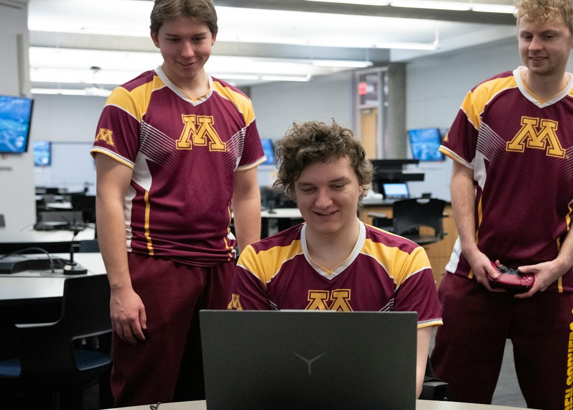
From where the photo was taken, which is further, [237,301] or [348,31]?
[348,31]

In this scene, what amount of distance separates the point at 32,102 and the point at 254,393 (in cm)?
757

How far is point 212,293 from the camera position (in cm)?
206

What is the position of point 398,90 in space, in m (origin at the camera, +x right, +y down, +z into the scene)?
(2.35, -2.40, 14.61)

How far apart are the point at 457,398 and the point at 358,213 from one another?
73 cm

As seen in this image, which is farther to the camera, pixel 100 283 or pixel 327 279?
pixel 100 283

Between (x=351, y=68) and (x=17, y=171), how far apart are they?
30.9 feet

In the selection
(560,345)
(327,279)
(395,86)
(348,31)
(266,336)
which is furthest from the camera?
(395,86)

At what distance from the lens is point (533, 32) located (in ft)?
6.33

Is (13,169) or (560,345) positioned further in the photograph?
(13,169)

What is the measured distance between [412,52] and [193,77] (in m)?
12.3

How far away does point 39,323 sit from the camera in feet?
10.1

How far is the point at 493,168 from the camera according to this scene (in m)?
2.08

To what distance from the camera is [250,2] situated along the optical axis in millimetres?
8832

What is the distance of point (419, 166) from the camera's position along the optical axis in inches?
566

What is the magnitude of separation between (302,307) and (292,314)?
520mm

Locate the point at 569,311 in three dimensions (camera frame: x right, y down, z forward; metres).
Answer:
(0.83, 0.31, 2.04)

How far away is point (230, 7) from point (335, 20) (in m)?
2.77

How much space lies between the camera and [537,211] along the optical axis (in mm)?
2023

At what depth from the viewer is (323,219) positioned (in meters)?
1.58

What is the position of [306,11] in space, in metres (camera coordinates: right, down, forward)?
(0.27, -2.63, 9.47)

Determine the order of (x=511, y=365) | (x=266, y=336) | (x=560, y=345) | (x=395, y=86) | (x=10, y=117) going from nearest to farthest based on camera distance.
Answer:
1. (x=266, y=336)
2. (x=560, y=345)
3. (x=511, y=365)
4. (x=10, y=117)
5. (x=395, y=86)

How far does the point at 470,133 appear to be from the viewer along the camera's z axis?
2126mm
